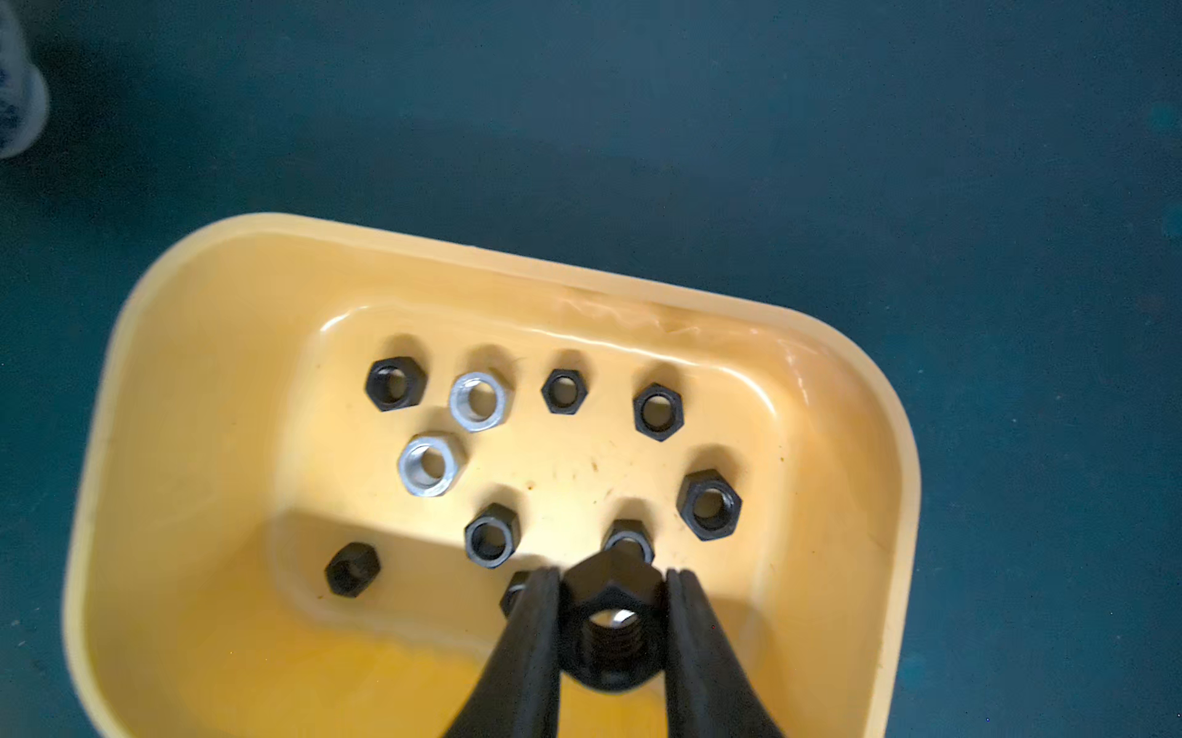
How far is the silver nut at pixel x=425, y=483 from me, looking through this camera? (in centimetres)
~18.2 cm
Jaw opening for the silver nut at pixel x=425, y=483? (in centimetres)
~2.8 cm
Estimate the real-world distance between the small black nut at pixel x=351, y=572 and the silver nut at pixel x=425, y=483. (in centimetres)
~4.9 cm
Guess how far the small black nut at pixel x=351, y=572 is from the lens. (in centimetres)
~18.1 cm
